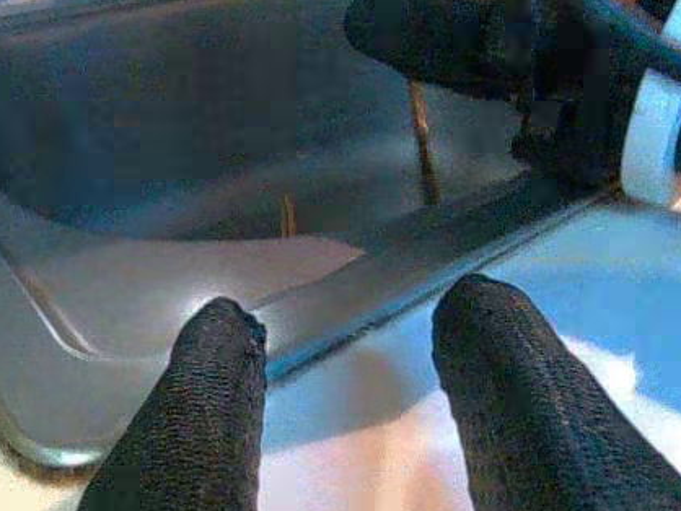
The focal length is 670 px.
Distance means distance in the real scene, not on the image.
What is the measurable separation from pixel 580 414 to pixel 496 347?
0.01m

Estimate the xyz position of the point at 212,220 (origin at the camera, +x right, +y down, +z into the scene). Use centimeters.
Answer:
(-10.9, -2.9, 55.5)

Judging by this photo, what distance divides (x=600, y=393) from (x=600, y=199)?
16.5 cm

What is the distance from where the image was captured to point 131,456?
6.6 centimetres

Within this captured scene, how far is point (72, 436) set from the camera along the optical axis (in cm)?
13.5

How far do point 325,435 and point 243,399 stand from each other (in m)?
0.07

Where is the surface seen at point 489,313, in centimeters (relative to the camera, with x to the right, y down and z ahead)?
(2.0, 0.8, 8.8)

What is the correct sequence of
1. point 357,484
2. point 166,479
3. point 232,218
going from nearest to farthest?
point 166,479
point 357,484
point 232,218

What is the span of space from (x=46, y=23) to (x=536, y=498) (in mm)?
481

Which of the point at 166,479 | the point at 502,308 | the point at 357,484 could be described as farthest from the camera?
the point at 357,484

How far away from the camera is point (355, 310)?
0.539ft

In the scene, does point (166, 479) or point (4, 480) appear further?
point (4, 480)

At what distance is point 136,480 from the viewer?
0.207ft

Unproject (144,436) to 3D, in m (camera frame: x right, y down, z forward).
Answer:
(-0.021, 0.019, 0.068)

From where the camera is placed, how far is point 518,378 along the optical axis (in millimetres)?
76

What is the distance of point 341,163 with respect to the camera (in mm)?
629

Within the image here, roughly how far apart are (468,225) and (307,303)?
0.06 metres

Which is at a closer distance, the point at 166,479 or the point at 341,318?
the point at 166,479

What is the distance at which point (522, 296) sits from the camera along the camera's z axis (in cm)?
9.3

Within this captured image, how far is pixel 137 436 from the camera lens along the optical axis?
0.225 ft

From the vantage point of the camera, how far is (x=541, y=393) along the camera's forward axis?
0.07 meters

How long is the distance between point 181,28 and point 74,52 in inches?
3.32

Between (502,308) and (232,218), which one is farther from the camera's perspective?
(232,218)
